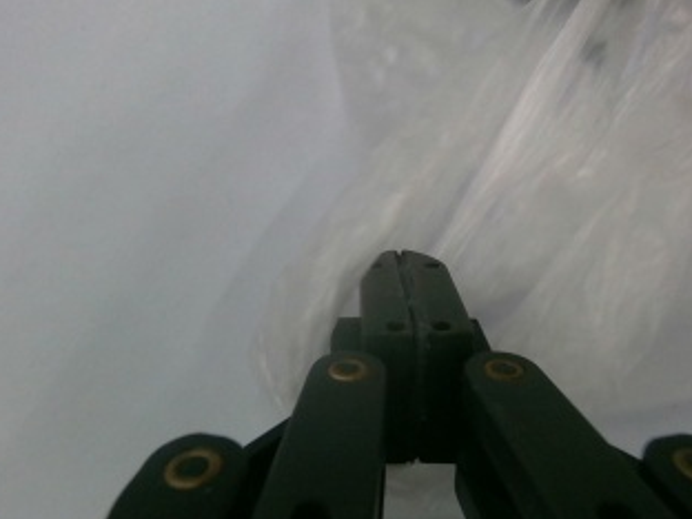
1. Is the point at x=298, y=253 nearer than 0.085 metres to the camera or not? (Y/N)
N
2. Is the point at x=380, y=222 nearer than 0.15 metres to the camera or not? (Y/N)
Y
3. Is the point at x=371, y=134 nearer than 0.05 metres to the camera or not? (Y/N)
N
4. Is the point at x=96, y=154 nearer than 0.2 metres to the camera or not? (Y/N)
Y
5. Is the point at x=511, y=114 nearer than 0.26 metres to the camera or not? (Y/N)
Y
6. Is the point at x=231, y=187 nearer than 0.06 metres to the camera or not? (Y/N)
N
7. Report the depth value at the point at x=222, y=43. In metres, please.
roughly 0.145 metres
